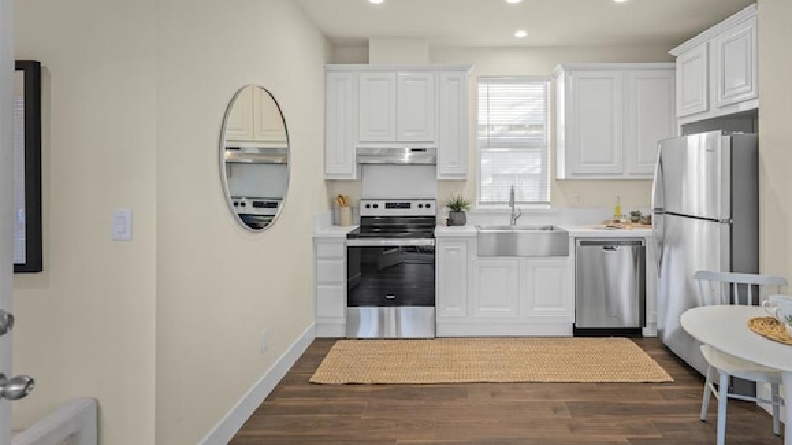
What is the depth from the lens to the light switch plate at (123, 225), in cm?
176.1
